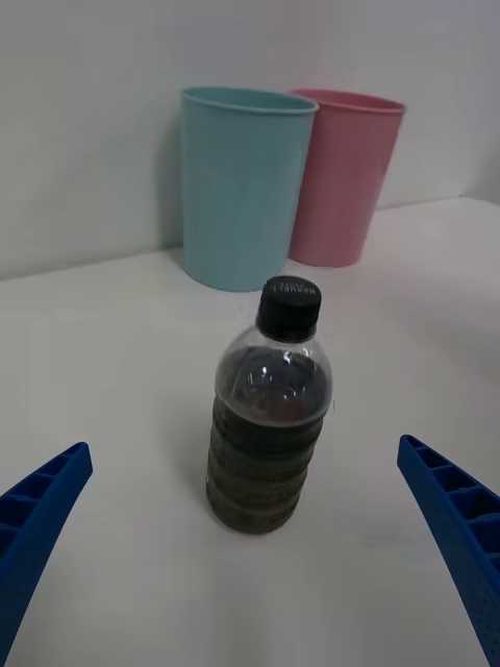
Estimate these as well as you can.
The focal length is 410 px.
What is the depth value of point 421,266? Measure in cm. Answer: ~66.4 cm
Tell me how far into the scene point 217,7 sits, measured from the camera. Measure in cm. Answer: ~48.4 cm
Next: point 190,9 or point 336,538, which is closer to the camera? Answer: point 336,538
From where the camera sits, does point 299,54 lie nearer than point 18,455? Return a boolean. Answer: false
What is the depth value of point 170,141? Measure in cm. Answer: ~54.4 cm
